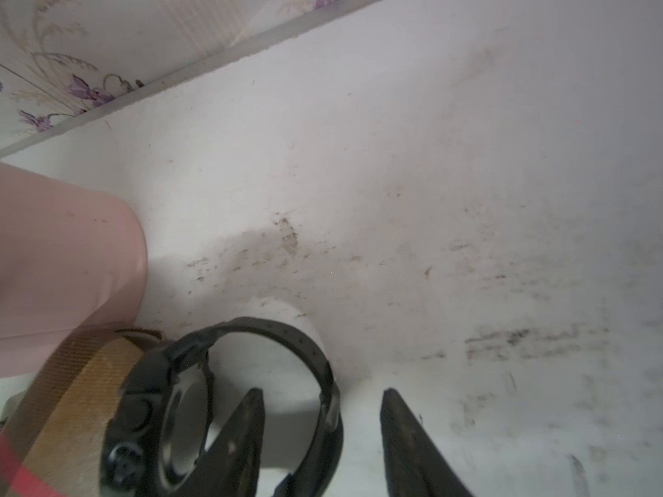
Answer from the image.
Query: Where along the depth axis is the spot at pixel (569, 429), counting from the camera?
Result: 10.0 cm.
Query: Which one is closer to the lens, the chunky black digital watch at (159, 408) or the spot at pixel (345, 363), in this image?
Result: The chunky black digital watch at (159, 408).
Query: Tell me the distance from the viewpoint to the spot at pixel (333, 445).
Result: 9.6 cm.
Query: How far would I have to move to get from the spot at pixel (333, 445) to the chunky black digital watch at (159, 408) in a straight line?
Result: 5.8 cm.
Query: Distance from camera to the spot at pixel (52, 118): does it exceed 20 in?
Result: Nope.
